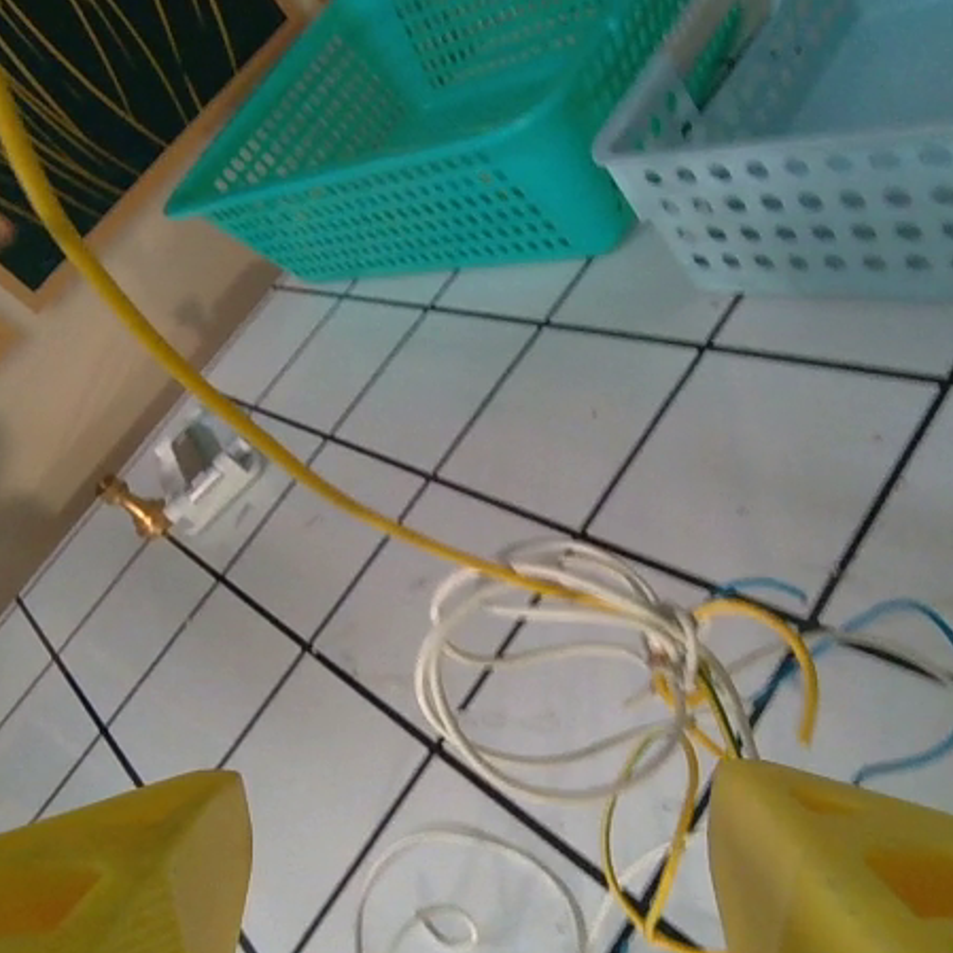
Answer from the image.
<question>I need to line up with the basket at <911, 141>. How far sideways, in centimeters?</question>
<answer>13.3 centimeters to the right</answer>
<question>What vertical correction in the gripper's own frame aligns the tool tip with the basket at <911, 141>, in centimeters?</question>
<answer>5.8 centimeters up</answer>
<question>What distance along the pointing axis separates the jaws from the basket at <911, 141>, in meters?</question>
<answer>0.201 meters</answer>
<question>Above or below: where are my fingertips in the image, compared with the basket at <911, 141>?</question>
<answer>below</answer>
